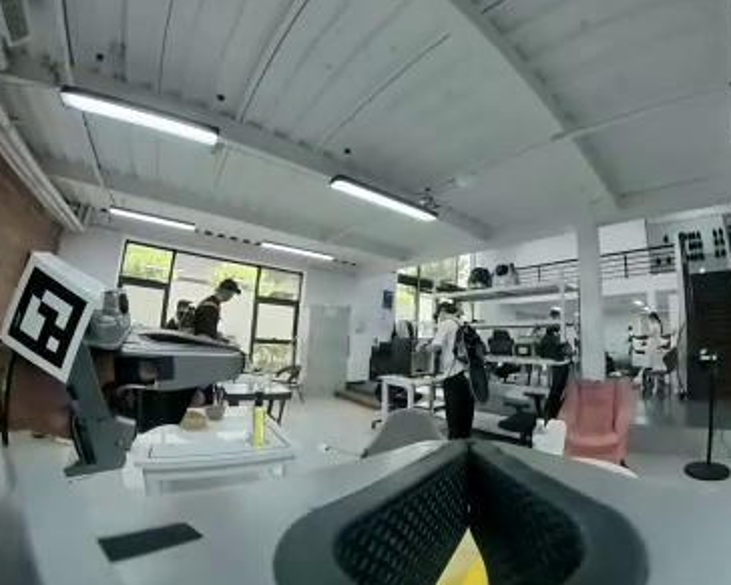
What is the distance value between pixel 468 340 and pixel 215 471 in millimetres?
2494

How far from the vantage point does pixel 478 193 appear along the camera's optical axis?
323.1cm

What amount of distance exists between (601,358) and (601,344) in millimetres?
157

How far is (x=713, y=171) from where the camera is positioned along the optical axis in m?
1.540

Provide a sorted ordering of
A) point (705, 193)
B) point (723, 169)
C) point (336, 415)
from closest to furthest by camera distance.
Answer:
1. point (723, 169)
2. point (705, 193)
3. point (336, 415)

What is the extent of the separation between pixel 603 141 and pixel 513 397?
2.600 m

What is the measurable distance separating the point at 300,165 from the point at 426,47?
1.607m

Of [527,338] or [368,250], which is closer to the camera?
[527,338]

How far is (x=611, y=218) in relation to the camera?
2609mm

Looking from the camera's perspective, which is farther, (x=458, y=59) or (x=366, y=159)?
(x=366, y=159)

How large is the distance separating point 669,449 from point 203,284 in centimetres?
762.3

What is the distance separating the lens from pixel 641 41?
0.937m

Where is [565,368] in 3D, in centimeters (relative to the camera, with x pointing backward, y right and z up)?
(-222.6, 170.8, -69.5)

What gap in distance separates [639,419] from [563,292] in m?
1.799

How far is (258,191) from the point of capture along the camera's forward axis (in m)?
3.982

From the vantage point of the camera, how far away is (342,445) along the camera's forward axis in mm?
3534

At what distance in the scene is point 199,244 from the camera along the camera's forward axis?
6.037 m

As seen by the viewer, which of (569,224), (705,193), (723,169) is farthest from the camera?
(569,224)

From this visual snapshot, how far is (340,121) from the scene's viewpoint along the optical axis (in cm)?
242.2

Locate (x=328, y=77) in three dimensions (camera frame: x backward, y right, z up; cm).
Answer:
(-195.4, -34.1, 147.5)

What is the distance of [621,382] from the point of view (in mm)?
2053

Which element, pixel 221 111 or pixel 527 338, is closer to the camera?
pixel 221 111

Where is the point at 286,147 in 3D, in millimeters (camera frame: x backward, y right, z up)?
(-2758, -773, 1297)
